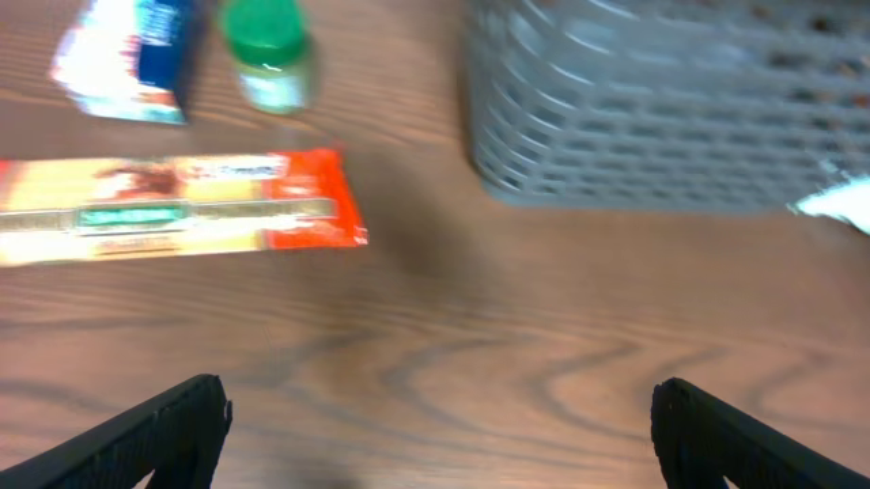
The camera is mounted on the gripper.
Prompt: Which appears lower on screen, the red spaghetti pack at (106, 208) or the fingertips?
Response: the fingertips

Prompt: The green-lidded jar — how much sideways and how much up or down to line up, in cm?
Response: left by 13.8 cm, then up by 7.8 cm

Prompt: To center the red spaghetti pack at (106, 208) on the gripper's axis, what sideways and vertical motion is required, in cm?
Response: left by 24.3 cm, then down by 4.5 cm

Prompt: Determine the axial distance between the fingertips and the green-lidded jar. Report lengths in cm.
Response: 31.6 cm

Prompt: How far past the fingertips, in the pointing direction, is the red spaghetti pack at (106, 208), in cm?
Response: 22.7 cm

